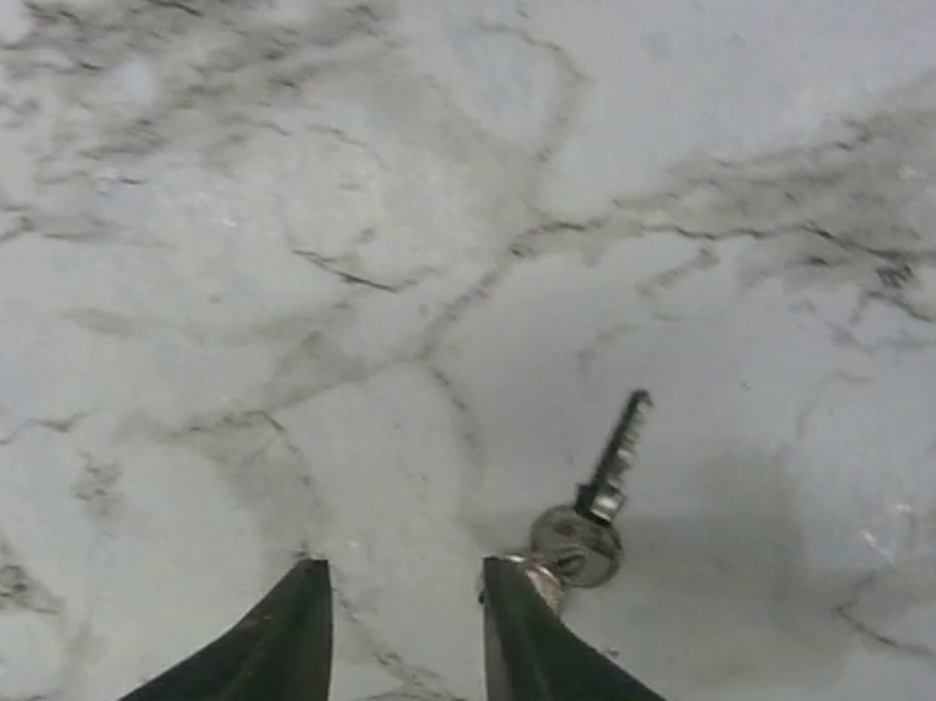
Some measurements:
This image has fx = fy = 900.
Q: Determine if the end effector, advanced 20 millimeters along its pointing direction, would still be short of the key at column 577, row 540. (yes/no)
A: yes
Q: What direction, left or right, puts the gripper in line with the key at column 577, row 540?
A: right
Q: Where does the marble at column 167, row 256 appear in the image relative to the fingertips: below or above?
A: above
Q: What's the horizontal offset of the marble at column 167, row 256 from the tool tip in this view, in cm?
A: left by 5.7
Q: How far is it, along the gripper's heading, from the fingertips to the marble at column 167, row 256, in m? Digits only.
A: 0.089
